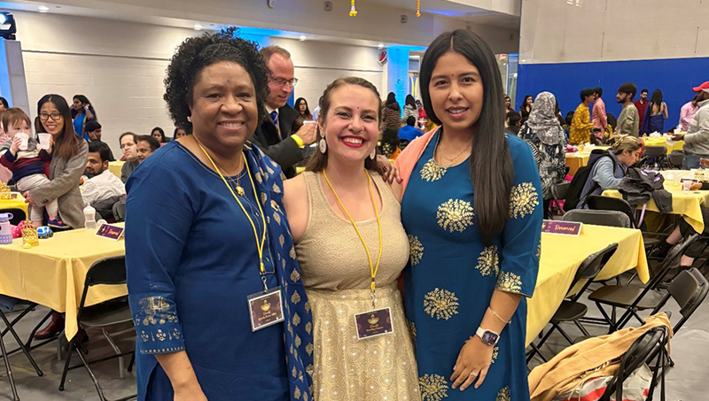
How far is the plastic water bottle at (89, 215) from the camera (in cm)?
391.0
